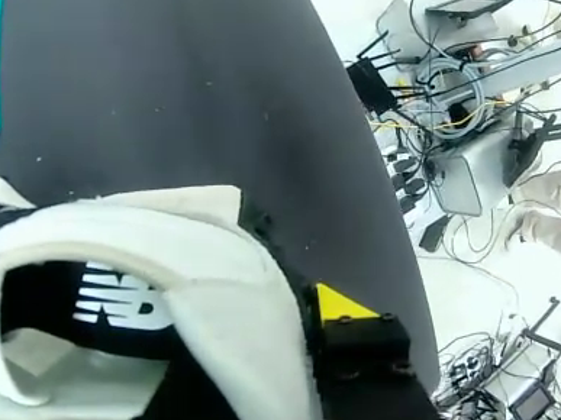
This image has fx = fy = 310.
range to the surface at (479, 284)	48.6 in
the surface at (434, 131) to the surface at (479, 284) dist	32.8 in
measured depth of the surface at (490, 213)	47.5 in
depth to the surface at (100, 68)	10.3 in
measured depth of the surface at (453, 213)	39.0 in
